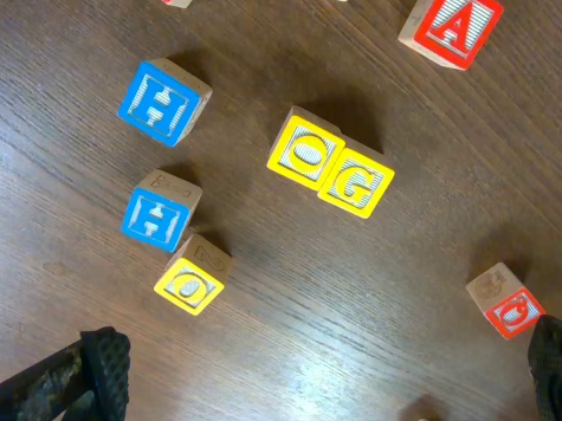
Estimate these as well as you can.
Along the camera's viewing axis, the surface at <431, 156> is 22.0 cm out.
Of the surface at <46, 366> and the surface at <155, 186>, the lower depth value goes to the surface at <46, 366>.
A straight line from the surface at <88, 361> to the surface at <46, 366> would be 1.0 cm long.
The distance from the camera to the surface at <334, 173> is 19.6 cm.
A string stretched from the surface at <431, 156> to the surface at <66, 383> would measure 20.4 cm.
The photo places the surface at <88, 361> at a depth of 8.5 cm.
In terms of distance to the camera, between the surface at <66, 383> and the surface at <506, 222> the larger belongs to the surface at <506, 222>.
